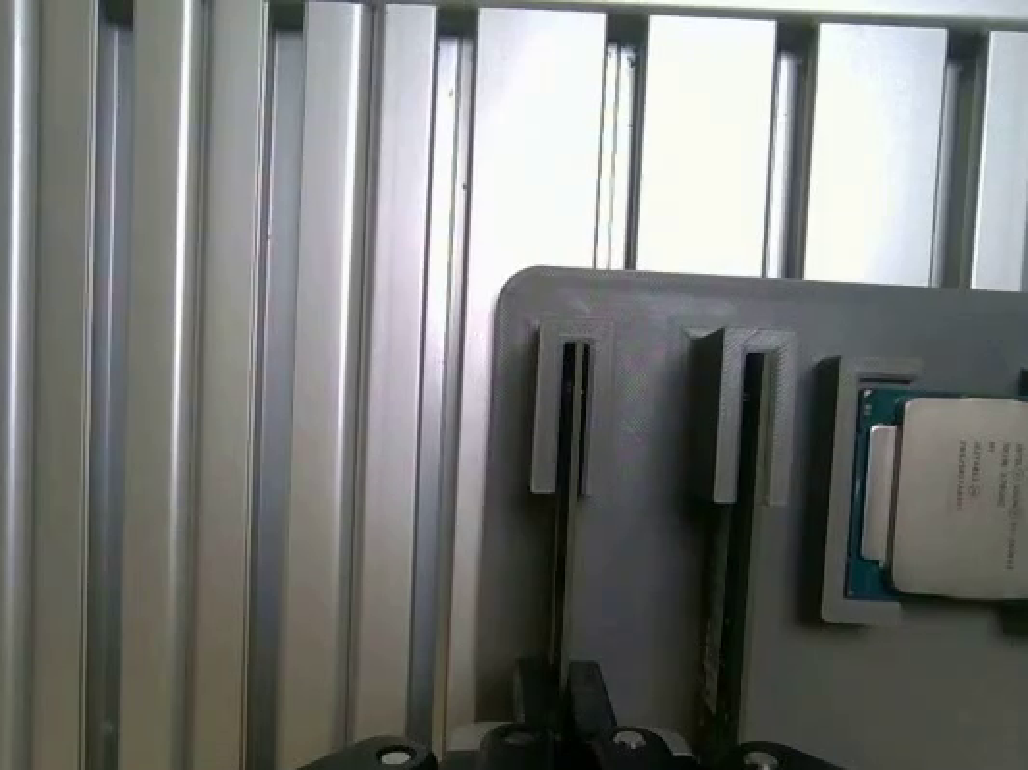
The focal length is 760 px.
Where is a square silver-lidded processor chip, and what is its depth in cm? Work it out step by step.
Position in the image: (984, 464)
Edges: (976, 599), (992, 401)
Apparent size = √((992 - 976)² + (599 - 401)²) = 199 px
Physical size ≈ 4.2 cm
Distance = focal length · physical size / apparent size = 760 · 4.2 / 199 = 16.0 cm
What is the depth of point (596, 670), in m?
0.150
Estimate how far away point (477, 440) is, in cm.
18.1
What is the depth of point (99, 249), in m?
0.183
